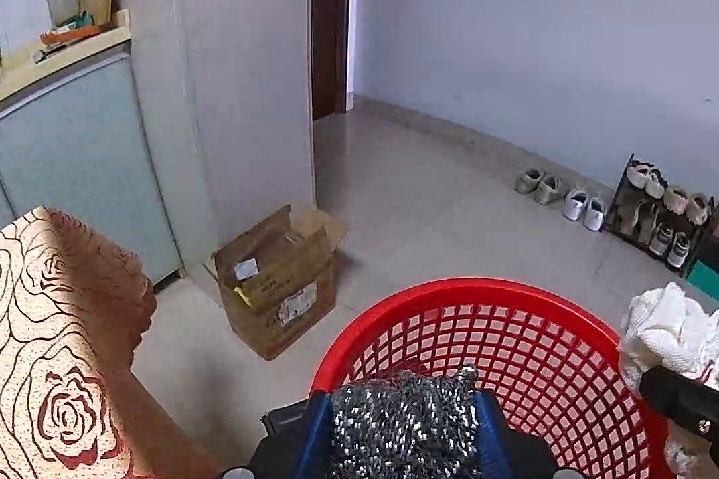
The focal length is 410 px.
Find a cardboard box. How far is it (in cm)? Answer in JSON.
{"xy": [271, 308], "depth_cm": 90.8}
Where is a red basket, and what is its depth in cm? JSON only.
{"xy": [546, 359], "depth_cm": 27.6}
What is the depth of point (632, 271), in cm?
134.6
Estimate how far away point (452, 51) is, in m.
1.662
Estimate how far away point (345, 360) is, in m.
0.217
